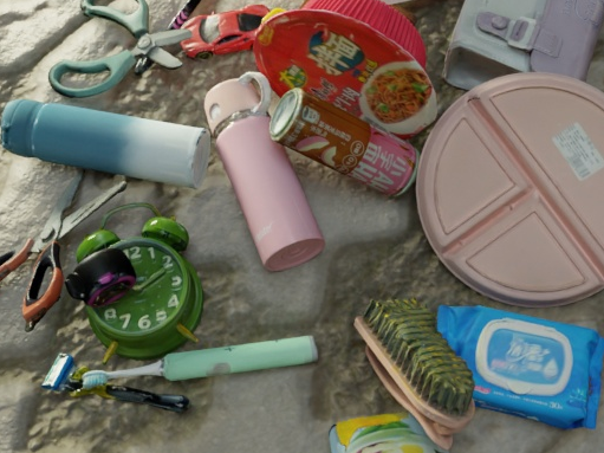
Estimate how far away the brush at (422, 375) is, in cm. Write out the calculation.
Edges: (374, 300), (462, 430)
Actual span parallel to the image plane ≈ 14.1 cm
Span in the image = sqrt((462 - 374)^2 + (430 - 300)^2) = 157 px
Focal length ≈ 1080 px
Depth = focal length * actual span / span in the image = 1080 * 14.1 / 157 = 97.0 cm
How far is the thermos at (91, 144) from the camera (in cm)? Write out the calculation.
Edges: (0, 125), (208, 161)
Actual span parallel to the image plane ≈ 22.1 cm
Span in the image = sqrt((208 - 0)^2 + (161 - 125)^2) = 211 px
Depth = focal length * actual span / span in the image = 1080 * 22.1 / 211 = 113.1 cm
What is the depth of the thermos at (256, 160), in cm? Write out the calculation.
Edges: (229, 79), (293, 268)
Actual span parallel to the image plane ≈ 20.0 cm
Span in the image = sqrt((293 - 229)^2 + (268 - 79)^2) = 200 px
Depth = focal length * actual span / span in the image = 1080 * 20.0 / 200 = 108.0 cm
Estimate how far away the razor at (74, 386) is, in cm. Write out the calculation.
Edges: (49, 369), (190, 406)
Actual span parallel to the image plane ≈ 13.9 cm
Span in the image = sqrt((190 - 49)^2 + (406 - 369)^2) = 146 px
Depth = focal length * actual span / span in the image = 1080 * 13.9 / 146 = 102.8 cm
